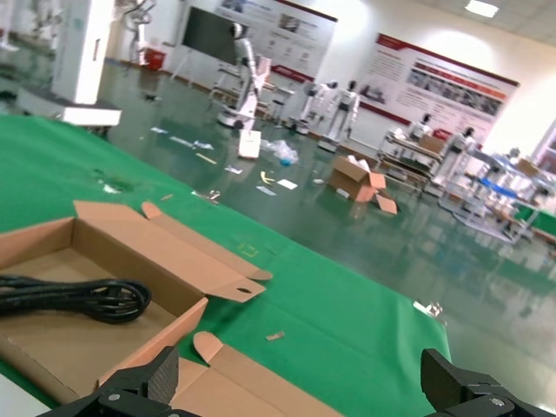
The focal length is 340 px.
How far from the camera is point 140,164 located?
3.021 feet

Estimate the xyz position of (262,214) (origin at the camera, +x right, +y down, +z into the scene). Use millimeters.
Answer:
(-152, 30, 3050)

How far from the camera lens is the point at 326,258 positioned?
830 mm

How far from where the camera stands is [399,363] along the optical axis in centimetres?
55.9

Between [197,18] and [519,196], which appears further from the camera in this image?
[197,18]

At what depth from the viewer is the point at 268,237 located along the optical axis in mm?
815

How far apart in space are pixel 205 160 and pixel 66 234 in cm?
337.0

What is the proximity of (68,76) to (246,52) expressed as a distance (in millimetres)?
3162

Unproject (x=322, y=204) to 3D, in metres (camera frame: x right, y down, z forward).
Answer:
(0.496, -0.072, 3.949)

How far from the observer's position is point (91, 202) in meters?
0.573

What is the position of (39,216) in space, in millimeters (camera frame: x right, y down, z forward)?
(-397, 10, 556)

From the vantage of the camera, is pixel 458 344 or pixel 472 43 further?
pixel 472 43

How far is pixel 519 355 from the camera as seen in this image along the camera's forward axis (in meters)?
2.468

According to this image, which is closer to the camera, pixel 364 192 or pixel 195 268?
pixel 195 268

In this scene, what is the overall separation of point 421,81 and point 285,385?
21.580 ft

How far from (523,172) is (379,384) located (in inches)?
247.81

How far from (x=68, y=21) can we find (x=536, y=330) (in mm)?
4661

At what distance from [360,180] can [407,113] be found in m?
2.614

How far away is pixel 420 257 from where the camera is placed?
355.2cm

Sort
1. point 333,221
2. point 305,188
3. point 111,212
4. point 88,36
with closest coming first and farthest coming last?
point 111,212 → point 88,36 → point 333,221 → point 305,188

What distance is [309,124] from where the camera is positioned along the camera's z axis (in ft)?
21.628

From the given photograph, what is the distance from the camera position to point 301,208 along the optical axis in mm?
3561

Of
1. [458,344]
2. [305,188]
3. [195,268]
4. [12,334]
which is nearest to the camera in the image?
[12,334]
